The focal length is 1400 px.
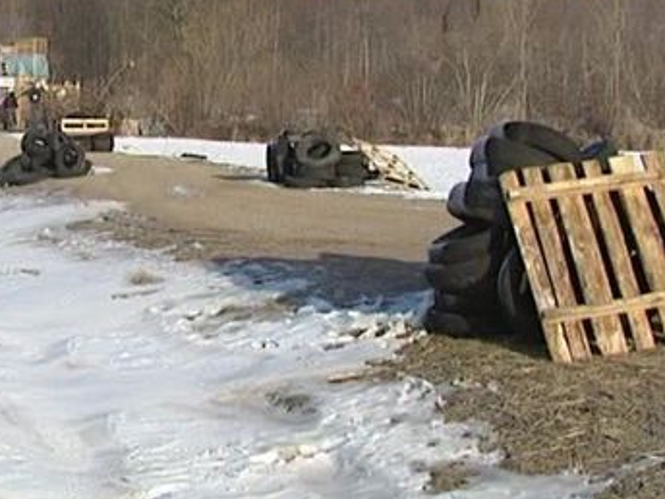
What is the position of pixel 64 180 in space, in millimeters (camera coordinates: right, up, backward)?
(-4756, 1221, -24661)

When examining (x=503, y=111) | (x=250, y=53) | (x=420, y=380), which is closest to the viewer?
(x=420, y=380)

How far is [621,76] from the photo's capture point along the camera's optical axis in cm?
4193

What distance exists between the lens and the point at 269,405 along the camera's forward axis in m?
8.06

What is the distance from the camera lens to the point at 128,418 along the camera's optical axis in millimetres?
8046

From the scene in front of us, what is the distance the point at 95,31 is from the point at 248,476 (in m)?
72.2

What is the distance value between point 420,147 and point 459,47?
9.28 metres

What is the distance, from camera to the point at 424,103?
4392 cm

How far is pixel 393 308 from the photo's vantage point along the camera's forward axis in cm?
1013

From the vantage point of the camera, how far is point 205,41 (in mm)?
51898

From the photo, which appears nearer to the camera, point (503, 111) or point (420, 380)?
point (420, 380)

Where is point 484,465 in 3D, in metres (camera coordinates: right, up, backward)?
(0.70, -0.99, -6.50)

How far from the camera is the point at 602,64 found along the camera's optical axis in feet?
138

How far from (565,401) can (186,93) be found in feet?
145

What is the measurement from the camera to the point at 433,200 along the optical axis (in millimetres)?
19441

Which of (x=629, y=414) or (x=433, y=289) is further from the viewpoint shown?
(x=433, y=289)

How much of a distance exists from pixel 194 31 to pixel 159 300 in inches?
1742

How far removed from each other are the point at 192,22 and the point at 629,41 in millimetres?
22169

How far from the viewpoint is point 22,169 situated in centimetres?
2500

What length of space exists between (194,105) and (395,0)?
18.6 meters

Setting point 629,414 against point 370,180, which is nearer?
point 629,414

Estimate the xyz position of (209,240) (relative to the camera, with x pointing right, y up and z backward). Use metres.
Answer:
(-1.35, 0.10, -15.37)

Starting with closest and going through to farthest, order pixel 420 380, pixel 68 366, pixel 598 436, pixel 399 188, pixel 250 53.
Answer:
pixel 598 436, pixel 420 380, pixel 68 366, pixel 399 188, pixel 250 53
